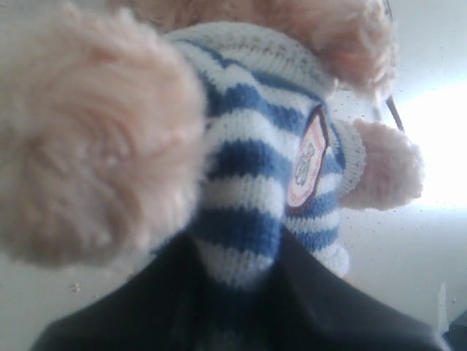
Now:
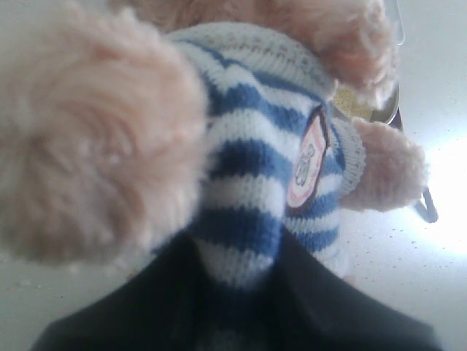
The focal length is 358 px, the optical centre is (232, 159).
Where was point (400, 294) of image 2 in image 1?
[377, 258]
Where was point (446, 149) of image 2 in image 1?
[431, 109]
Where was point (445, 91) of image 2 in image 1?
[433, 46]
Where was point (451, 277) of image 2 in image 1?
[426, 239]
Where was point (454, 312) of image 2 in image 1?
[427, 274]
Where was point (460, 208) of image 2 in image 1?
[439, 170]
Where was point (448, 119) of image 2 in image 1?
[434, 77]
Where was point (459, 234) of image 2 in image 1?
[436, 196]
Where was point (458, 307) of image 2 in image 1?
[431, 268]
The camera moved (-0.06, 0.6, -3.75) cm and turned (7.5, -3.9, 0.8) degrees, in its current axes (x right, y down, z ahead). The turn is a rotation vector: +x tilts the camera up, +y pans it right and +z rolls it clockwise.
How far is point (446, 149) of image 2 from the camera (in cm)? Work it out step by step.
Same point in image 1: (431, 109)
Lens distortion: small
With the camera's turn undone = (431, 109) rotated by (-7.5, 3.9, -0.8) degrees = (461, 152)
Shift in x = 461 - 446 = 15 px
Pixels from centre = 461 - 232 = 229 px
Depth = (focal length * move right - pixels from centre * move ahead) / shift = (358 * (-0.06) - 229 * (-3.75)) / 15 = (-21.48 - (-858.75)) / 15 = 837.27 / 15 = 55.8 cm
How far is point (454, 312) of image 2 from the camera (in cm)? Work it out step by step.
Same point in image 1: (427, 274)
Lens distortion: small
With the camera's turn undone = (427, 274) rotated by (-7.5, 3.9, -0.8) degrees = (474, 331)
Shift in x = 474 - 454 = 20 px
Pixels from centre = 474 - 232 = 242 px
Depth = (focal length * move right - pixels from centre * move ahead) / shift = (358 * (-0.06) - 242 * (-3.75)) / 20 = (-21.48 - (-907.5)) / 20 = 886.02 / 20 = 44.3 cm
